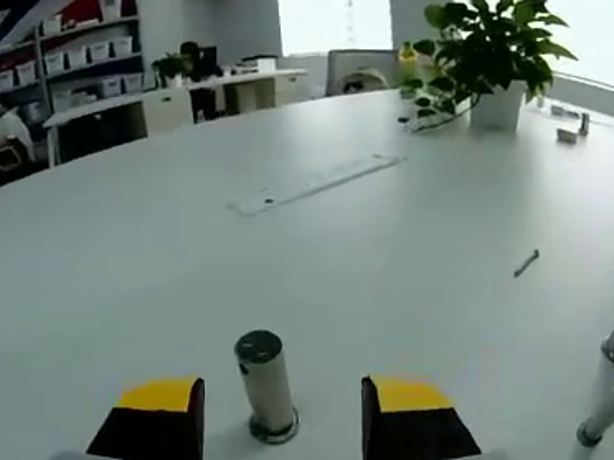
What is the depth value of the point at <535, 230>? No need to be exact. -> 0.32 m
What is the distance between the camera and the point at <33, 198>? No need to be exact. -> 0.49 m
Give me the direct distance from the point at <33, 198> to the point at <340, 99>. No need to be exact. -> 0.97 m
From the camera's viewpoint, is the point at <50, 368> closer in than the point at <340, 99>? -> yes
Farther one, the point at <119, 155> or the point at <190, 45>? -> the point at <190, 45>
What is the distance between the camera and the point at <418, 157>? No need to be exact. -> 0.54 m
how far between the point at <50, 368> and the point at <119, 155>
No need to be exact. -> 0.60 m
